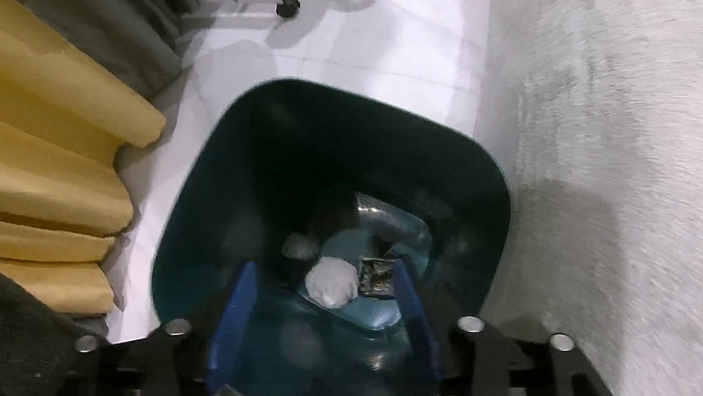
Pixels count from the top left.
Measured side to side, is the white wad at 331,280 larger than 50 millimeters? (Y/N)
Y
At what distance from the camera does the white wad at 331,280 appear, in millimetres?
426 millimeters
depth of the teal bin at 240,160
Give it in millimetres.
275 millimeters
